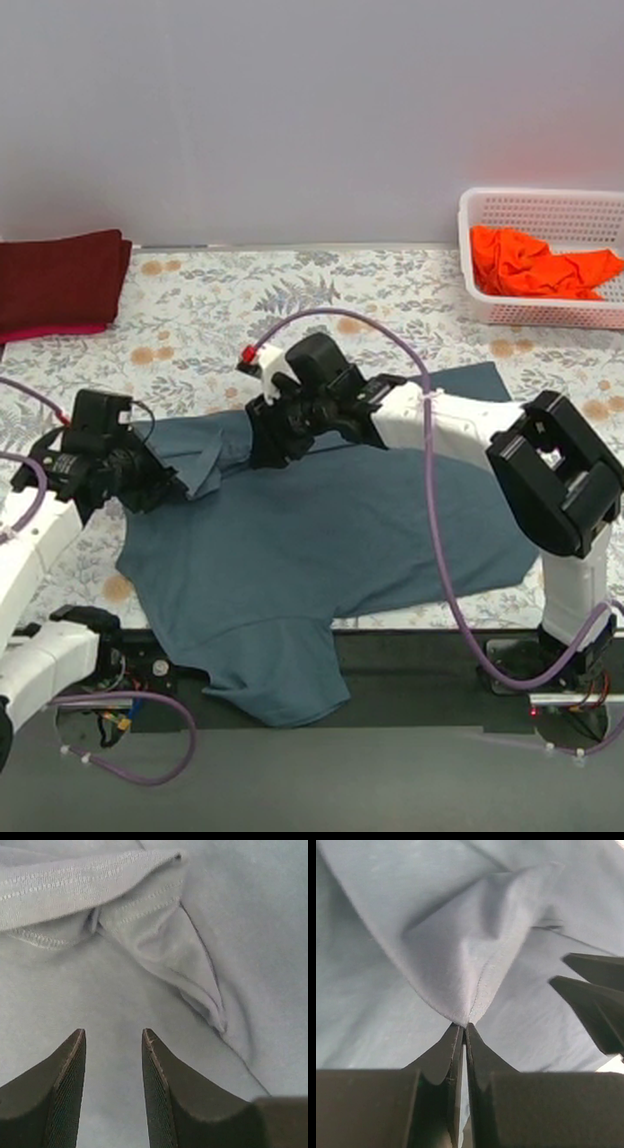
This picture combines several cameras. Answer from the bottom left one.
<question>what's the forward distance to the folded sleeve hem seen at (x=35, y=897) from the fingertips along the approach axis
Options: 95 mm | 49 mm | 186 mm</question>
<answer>49 mm</answer>
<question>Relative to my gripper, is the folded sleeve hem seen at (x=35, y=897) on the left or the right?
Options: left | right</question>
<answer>left</answer>
